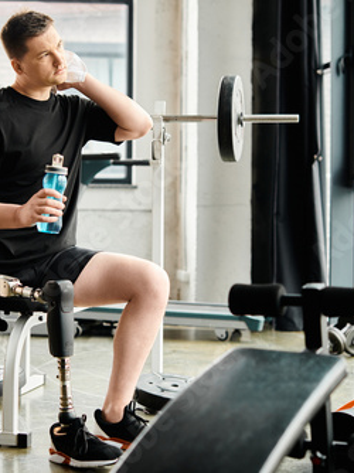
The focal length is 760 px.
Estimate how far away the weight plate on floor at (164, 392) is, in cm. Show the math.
Opposite edges: (138, 381), (190, 381)
Actual span ≈ 16.2 cm
Apparent span = 190 - 138 = 52 px
Depth = focal length × actual span / apparent span = 760 × 16.2 / 52 = 236.8 cm
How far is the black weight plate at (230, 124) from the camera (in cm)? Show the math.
Opposite edges: (230, 74), (230, 162)
Actual span ≈ 25.7 cm
Apparent span = 162 - 74 = 88 px
Depth = focal length × actual span / apparent span = 760 × 25.7 / 88 = 222.0 cm
